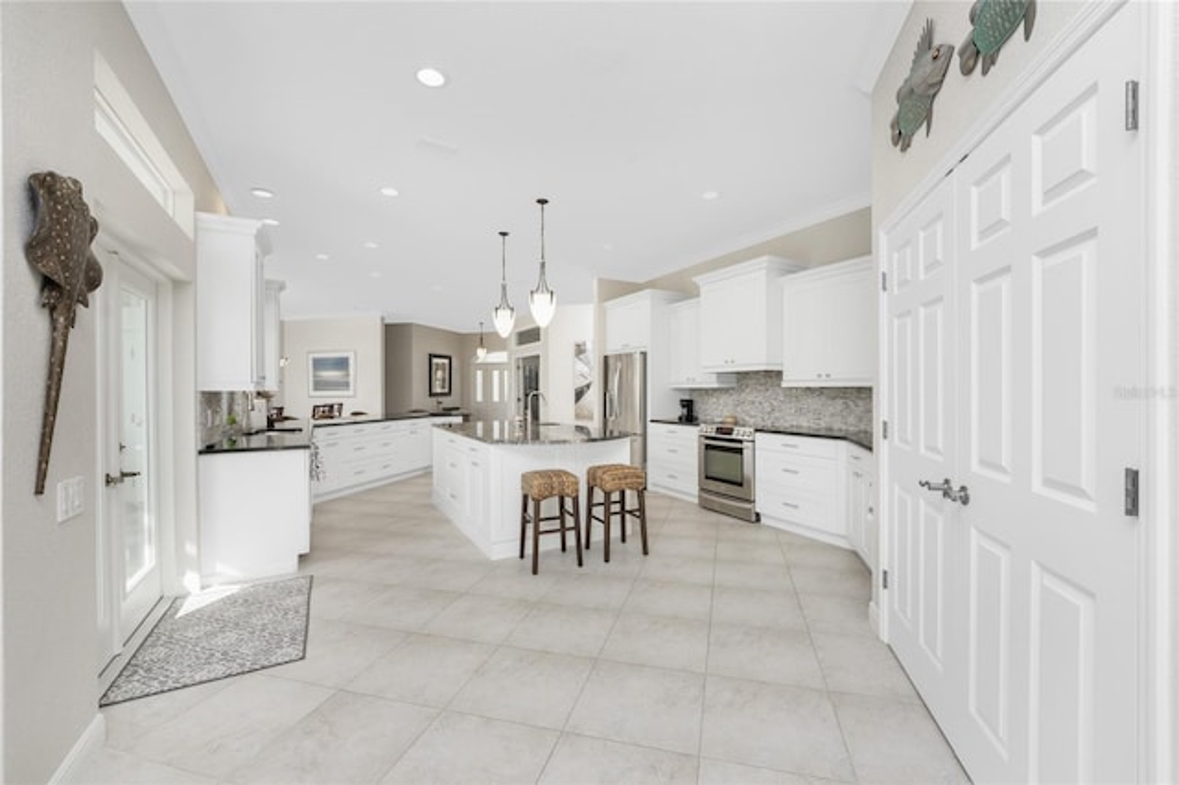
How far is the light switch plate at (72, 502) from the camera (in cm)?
165.8
